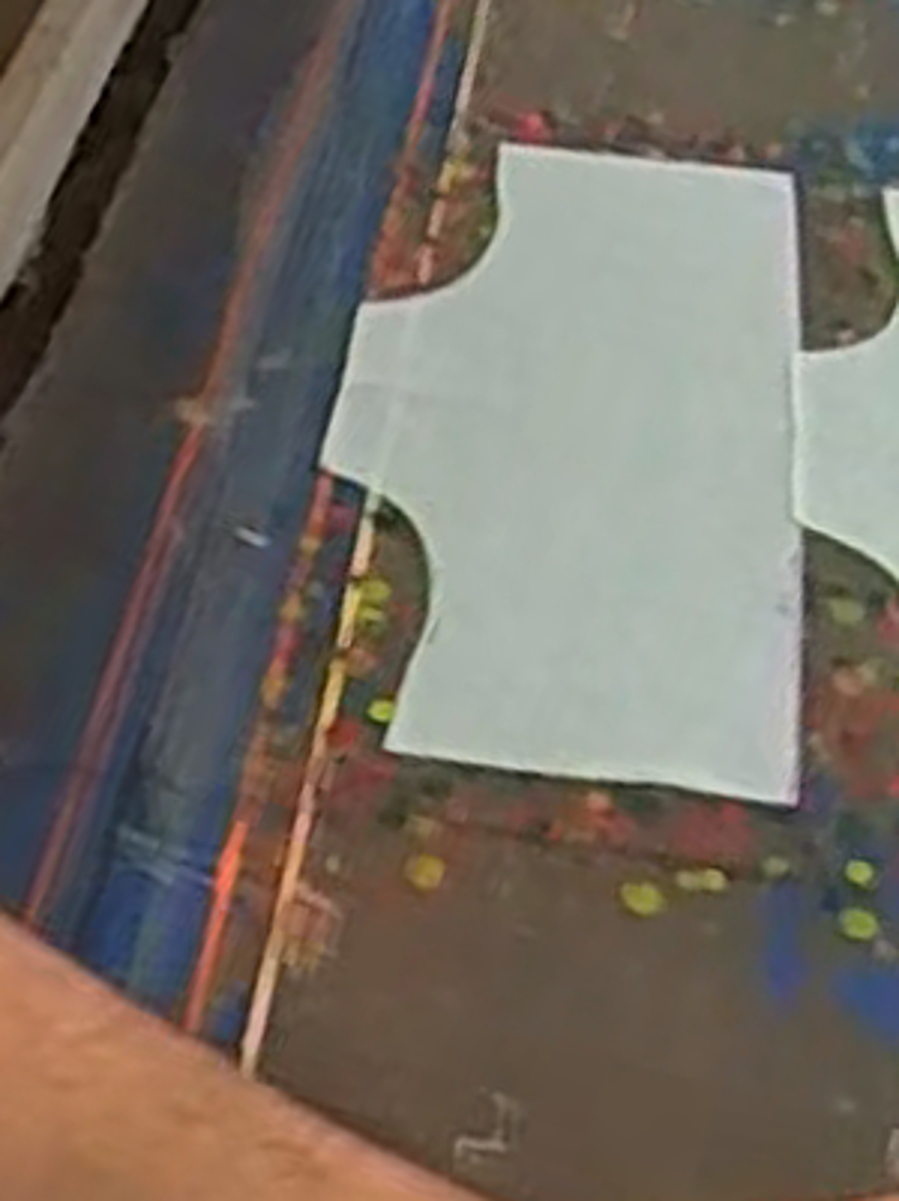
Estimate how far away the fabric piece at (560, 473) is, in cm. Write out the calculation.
Edge pixels: (551, 148), (551, 776)
Physical size ≈ 21.0 cm
Apparent size = 776 - 148 = 628 px
Focal length ≈ 2110 px
Depth = focal length * physical size / apparent size = 2110 * 21.0 / 628 = 70.6 cm
